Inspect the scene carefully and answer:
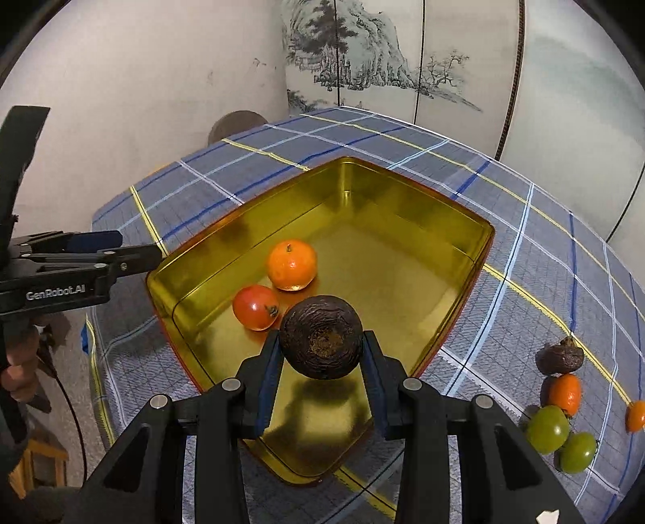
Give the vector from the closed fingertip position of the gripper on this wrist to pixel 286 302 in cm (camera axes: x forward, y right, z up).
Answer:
(6.1, -2.7, 1.4)

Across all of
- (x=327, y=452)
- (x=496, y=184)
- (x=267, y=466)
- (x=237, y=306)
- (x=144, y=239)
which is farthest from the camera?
(x=496, y=184)

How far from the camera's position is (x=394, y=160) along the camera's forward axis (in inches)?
13.70

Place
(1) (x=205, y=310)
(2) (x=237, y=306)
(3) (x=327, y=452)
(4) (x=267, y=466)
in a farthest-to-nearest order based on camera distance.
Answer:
(1) (x=205, y=310) > (2) (x=237, y=306) > (3) (x=327, y=452) > (4) (x=267, y=466)

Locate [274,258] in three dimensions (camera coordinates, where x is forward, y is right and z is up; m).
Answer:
(0.182, -0.033, 0.011)

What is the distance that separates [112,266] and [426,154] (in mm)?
452

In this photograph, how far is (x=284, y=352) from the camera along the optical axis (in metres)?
0.11

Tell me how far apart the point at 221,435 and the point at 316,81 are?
165.4cm

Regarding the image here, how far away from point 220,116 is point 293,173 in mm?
1438

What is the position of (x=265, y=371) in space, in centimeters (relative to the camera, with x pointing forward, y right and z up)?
(8.6, -2.0, -3.7)

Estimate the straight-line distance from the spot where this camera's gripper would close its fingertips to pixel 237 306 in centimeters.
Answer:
6.7

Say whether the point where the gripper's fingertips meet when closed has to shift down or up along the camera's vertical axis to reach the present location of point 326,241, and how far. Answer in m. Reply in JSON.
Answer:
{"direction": "up", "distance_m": 0.067}

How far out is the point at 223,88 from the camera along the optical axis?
3.846ft

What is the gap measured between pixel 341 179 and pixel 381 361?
22.4cm

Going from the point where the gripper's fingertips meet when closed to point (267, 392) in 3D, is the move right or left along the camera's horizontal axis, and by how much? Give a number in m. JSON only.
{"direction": "left", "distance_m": 0.020}

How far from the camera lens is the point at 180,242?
0.804 ft

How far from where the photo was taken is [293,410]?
13.8 cm

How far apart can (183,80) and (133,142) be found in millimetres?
472

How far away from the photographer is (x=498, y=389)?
133 millimetres

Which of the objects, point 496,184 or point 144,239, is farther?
point 496,184

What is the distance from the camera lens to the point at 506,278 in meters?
0.20

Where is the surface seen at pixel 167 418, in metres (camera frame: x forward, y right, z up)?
(0.056, -0.047, -0.045)

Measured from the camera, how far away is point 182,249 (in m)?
0.17

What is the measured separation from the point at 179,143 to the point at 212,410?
1.66 meters

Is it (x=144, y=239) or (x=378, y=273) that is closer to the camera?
(x=378, y=273)

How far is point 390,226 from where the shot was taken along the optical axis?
0.24 meters

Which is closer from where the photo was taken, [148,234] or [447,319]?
[447,319]
